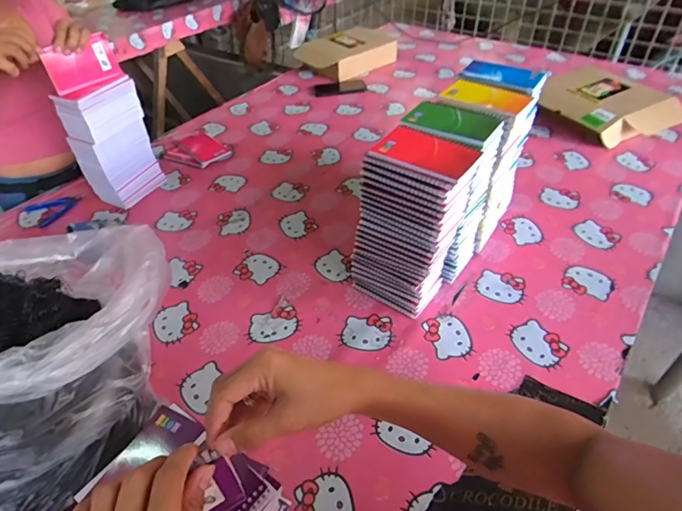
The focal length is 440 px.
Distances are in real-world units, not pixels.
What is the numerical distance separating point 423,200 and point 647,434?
5.398ft

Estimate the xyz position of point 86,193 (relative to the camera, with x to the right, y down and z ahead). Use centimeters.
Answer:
(-61.5, -15.0, 106.2)

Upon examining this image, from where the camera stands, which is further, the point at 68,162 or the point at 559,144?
the point at 559,144

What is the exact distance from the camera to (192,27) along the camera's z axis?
7.735ft

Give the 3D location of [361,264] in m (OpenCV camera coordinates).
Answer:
(0.036, 0.016, 0.769)

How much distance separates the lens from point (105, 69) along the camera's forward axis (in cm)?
92.2

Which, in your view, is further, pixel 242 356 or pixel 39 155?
pixel 39 155

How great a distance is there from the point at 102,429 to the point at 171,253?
426 mm

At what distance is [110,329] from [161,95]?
233.9cm

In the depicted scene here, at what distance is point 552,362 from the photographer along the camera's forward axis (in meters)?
0.69

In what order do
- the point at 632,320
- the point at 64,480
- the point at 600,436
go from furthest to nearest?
the point at 632,320, the point at 64,480, the point at 600,436

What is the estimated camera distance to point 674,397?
5.758ft

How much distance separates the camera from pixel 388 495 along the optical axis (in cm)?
55.8

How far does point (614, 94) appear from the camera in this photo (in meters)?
1.27

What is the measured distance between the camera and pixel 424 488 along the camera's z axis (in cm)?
56.2

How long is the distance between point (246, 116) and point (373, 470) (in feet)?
3.68

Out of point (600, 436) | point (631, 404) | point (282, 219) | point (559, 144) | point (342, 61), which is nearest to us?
point (600, 436)

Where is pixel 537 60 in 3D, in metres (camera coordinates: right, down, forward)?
(0.799, -0.791, 1.782)

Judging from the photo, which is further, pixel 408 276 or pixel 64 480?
pixel 408 276

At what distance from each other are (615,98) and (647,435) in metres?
1.24

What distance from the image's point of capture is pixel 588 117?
3.980 feet

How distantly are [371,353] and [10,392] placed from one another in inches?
18.54

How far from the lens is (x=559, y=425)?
0.40 meters
